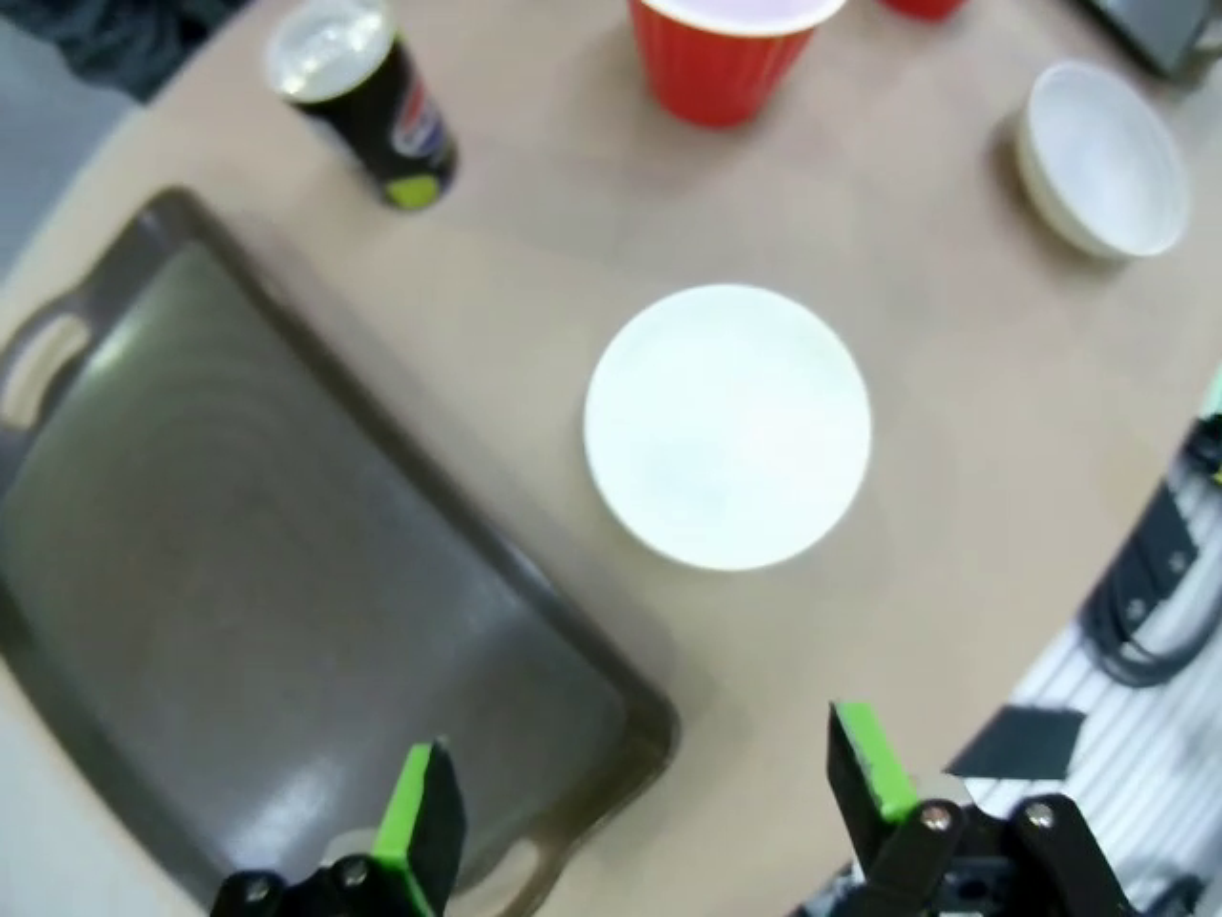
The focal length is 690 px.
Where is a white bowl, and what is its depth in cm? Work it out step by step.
Pixel: (728, 405)
Edges: (727, 285), (727, 570)
Size in pixels = 570 - 285 = 285 px
Actual size ≈ 12.8 cm
Distance from the camera = focal length · actual size / size in pixels = 690 · 12.8 / 285 = 31.0 cm
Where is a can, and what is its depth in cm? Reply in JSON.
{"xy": [379, 119], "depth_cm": 23.4}
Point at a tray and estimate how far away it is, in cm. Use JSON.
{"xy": [256, 600], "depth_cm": 28.8}
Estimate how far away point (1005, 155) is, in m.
0.34
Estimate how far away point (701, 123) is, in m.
0.32
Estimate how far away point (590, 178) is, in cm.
32.0
